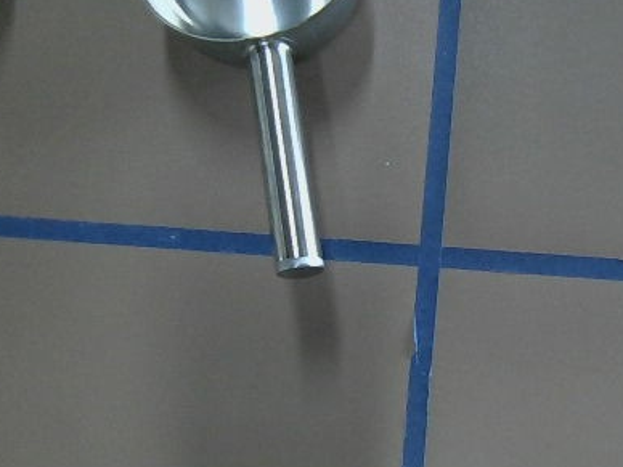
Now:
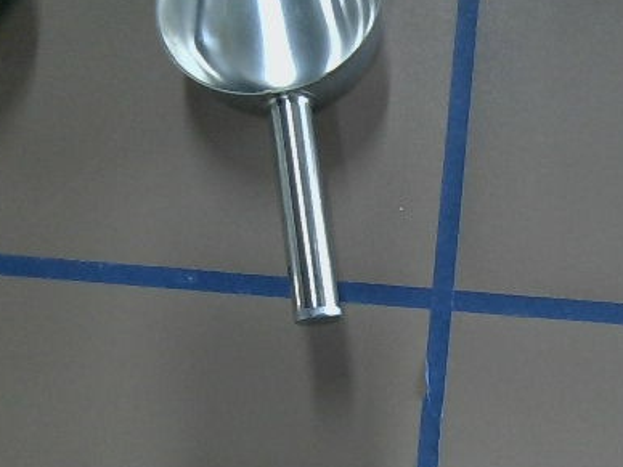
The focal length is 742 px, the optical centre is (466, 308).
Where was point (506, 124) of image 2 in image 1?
[494, 76]
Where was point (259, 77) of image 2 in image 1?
[238, 26]
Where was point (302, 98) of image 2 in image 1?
[282, 45]
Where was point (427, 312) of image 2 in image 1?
[415, 269]
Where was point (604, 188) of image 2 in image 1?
[595, 141]
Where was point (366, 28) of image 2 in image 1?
out of view
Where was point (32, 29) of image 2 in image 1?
out of view
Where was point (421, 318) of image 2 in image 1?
[409, 275]
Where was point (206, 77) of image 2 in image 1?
[182, 25]
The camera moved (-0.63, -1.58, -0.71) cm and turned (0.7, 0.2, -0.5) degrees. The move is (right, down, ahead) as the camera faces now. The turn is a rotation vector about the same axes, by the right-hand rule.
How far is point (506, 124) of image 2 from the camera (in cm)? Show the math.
In image 1: (494, 76)
Lens distortion: small
Corrected for the turn = (494, 76) rotated by (-0.7, -0.2, 0.5) degrees = (493, 86)
Disparity in y = 86 - 124 = -38 px
Pixels from centre = 86 - 308 = -222 px
Depth = (focal length * move down - pixels from centre * move ahead) / disparity = (742 * (-1.58) - (-222) * (-0.71)) / (-38) = (-1172.36 - 157.62) / (-38) = -1329.98 / (-38) = 35.0 cm
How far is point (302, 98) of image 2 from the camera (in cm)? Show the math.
In image 1: (282, 45)
Lens distortion: small
Corrected for the turn = (282, 45) rotated by (-0.7, -0.2, 0.5) degrees = (282, 53)
Disparity in y = 53 - 98 = -45 px
Pixels from centre = 53 - 308 = -255 px
Depth = (focal length * move down - pixels from centre * move ahead) / disparity = (742 * (-1.58) - (-255) * (-0.71)) / (-45) = (-1172.36 - 181.05) / (-45) = -1353.41 / (-45) = 30.1 cm
